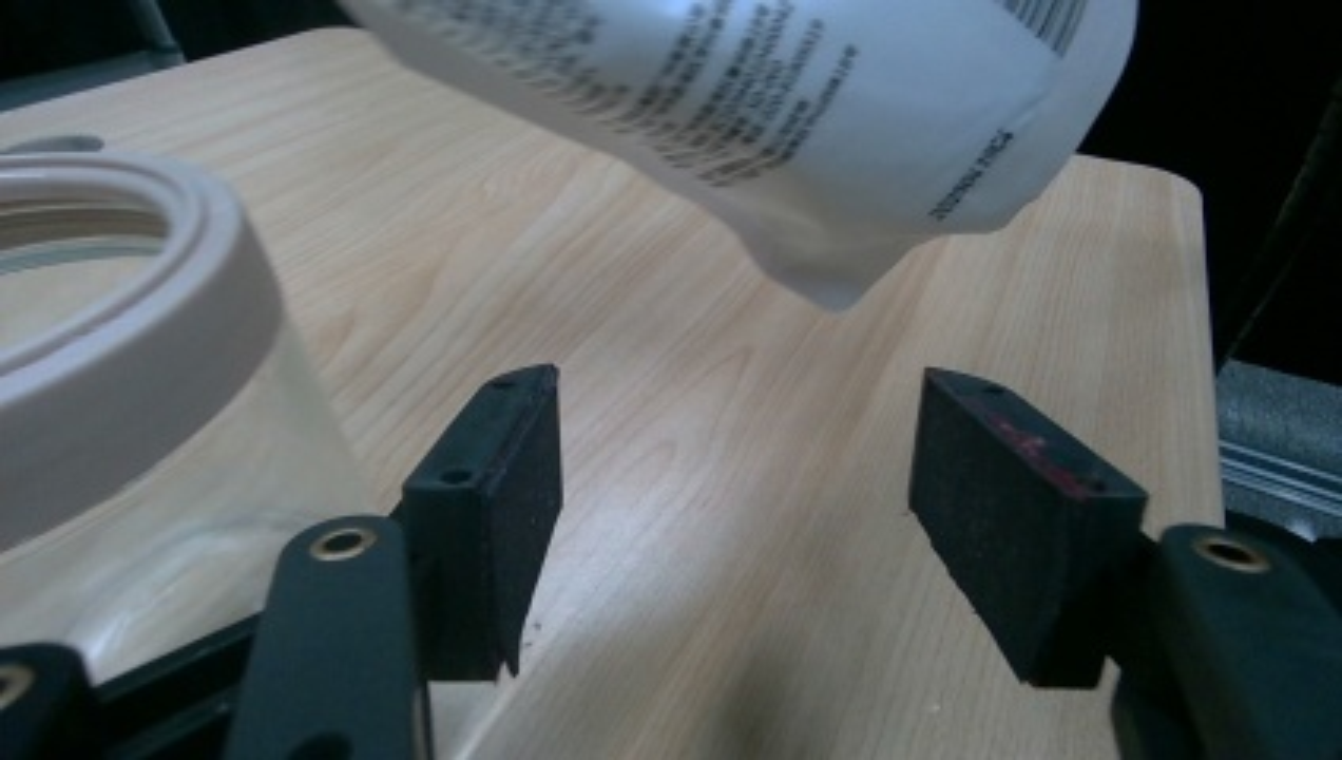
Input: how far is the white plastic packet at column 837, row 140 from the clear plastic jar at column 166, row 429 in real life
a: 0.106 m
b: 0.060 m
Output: a
